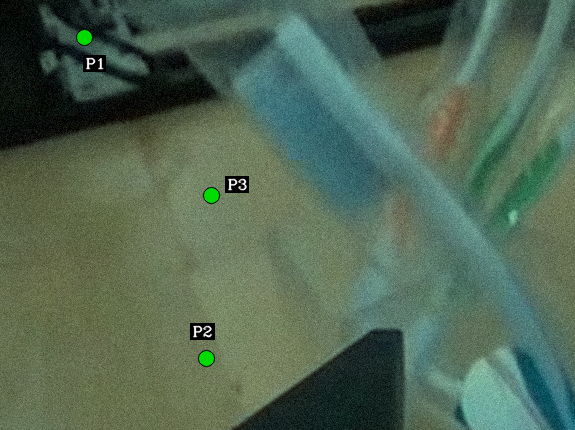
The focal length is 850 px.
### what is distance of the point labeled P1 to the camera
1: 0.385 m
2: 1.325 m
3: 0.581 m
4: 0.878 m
3

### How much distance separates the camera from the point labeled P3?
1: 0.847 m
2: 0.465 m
2

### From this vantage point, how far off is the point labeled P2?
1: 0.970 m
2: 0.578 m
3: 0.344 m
3

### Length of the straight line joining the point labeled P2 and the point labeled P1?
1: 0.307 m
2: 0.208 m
1

